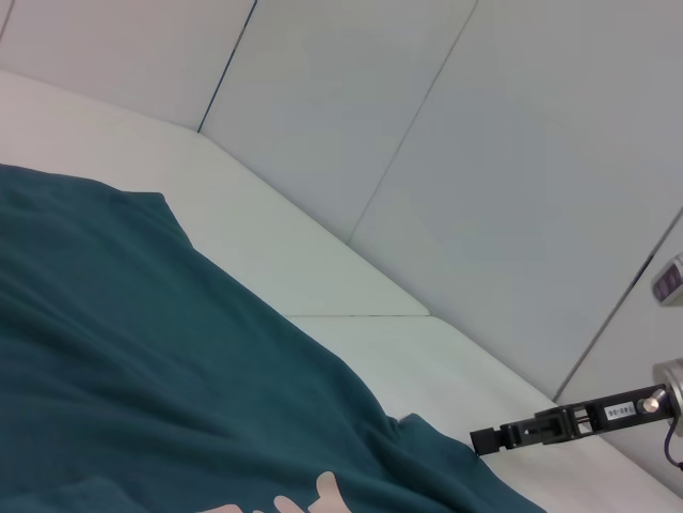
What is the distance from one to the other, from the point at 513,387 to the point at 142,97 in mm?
741

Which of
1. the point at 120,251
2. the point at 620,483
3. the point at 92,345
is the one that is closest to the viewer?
the point at 92,345

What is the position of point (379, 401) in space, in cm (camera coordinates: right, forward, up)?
(4.0, 57.1, -12.3)

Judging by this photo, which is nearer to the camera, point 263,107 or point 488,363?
point 488,363

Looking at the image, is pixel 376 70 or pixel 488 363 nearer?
pixel 488 363

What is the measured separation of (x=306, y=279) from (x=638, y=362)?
1.332 feet

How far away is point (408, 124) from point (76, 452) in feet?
2.493

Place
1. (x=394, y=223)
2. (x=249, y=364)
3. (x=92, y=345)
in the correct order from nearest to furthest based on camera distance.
(x=92, y=345) → (x=249, y=364) → (x=394, y=223)

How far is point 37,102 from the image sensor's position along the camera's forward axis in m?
0.855

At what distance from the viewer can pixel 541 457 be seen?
644mm

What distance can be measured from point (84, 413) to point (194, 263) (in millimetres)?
275

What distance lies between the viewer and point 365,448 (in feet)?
1.542

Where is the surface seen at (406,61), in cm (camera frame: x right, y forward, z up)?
(10.8, 98.8, 30.2)

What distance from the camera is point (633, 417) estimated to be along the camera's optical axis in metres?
0.492

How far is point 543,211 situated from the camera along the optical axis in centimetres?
85.6

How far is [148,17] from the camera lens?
1017 mm

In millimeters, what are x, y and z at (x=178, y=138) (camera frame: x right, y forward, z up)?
(-258, 1084, 203)

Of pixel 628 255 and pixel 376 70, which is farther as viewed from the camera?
pixel 376 70

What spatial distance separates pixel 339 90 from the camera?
1.052 m

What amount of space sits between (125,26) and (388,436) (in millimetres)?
792

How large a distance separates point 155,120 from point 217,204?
33.0 cm

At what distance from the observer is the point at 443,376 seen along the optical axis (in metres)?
0.709

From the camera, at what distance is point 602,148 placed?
81.9 centimetres
